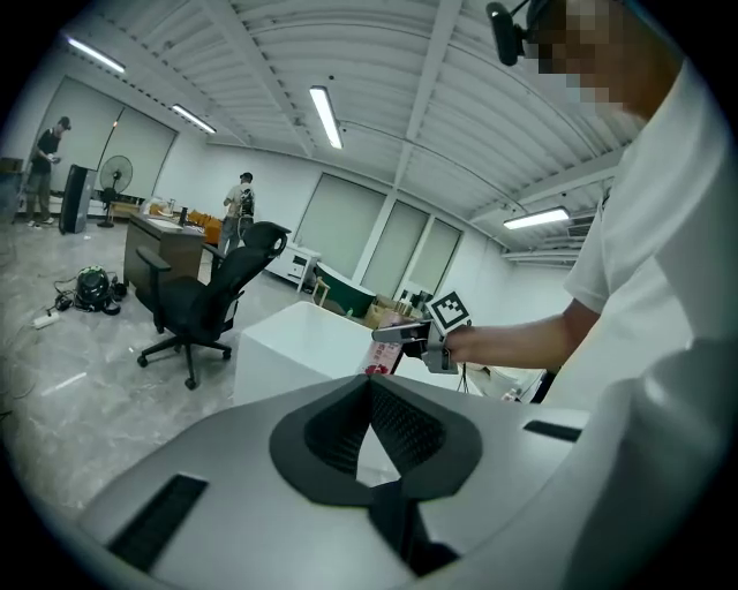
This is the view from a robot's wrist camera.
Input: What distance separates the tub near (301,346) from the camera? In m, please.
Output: 0.801 m
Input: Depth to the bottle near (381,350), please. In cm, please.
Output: 35.1 cm
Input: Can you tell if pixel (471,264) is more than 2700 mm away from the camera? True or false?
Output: True
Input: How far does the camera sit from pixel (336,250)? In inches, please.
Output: 143.5 in
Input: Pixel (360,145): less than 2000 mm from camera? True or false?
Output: False
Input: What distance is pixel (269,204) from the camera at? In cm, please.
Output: 338.7 cm
